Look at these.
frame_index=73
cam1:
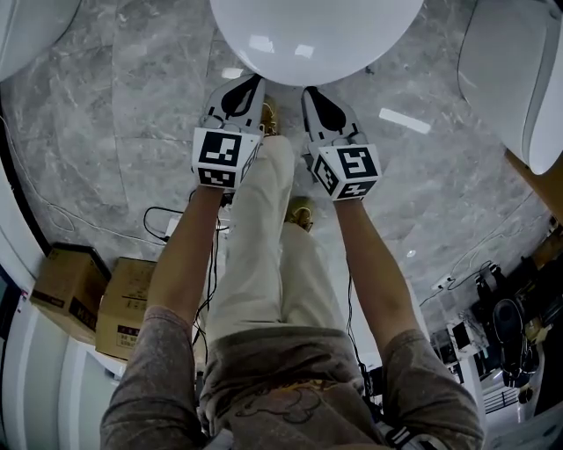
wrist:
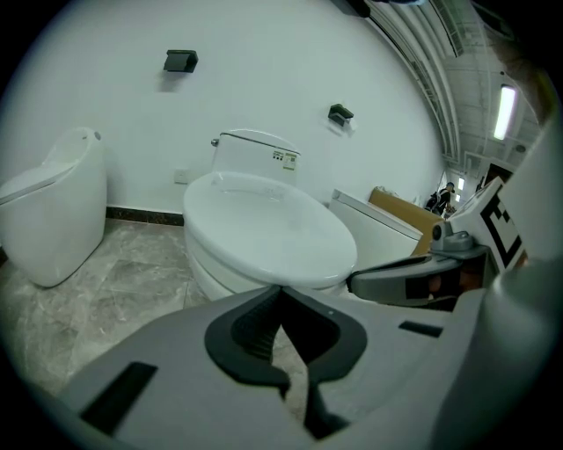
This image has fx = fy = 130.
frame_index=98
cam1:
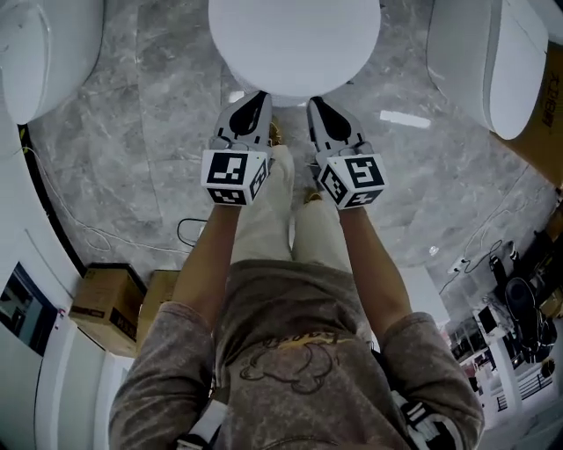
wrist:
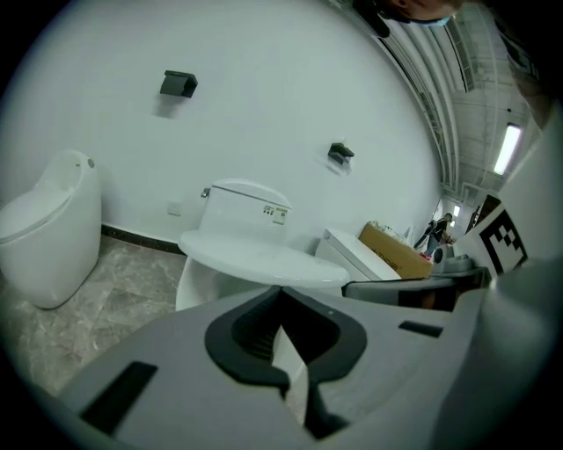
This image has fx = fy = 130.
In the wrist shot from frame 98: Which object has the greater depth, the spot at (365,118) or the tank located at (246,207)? The spot at (365,118).
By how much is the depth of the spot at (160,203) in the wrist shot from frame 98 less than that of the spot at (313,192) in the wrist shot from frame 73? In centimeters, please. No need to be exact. 41 cm.
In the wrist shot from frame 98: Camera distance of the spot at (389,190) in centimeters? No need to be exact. 133 cm.
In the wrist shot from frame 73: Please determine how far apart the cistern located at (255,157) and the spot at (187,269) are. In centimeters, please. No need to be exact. 61 cm.
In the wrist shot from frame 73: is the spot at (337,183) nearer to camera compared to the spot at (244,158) No.
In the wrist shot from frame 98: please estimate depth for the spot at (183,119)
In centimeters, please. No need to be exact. 54 cm.
